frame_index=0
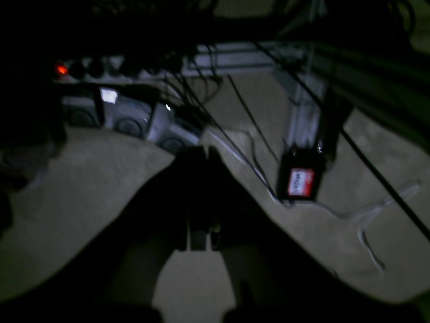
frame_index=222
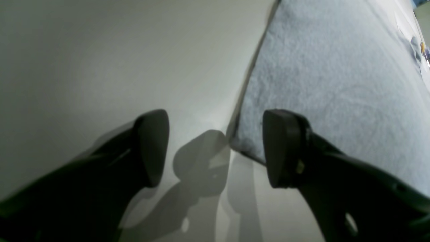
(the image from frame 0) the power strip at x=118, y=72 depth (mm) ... 482
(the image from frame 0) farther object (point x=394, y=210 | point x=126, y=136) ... point x=394, y=210
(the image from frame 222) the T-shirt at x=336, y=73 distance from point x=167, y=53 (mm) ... 210
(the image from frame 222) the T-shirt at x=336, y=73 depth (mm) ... 229
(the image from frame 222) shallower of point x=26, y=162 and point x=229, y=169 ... point x=26, y=162
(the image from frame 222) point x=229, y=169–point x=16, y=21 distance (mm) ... 152
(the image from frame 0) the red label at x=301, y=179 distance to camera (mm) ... 623
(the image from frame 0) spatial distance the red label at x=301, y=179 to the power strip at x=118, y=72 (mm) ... 489
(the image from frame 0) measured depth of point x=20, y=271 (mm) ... 1053
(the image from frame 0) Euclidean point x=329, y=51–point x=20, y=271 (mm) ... 1445
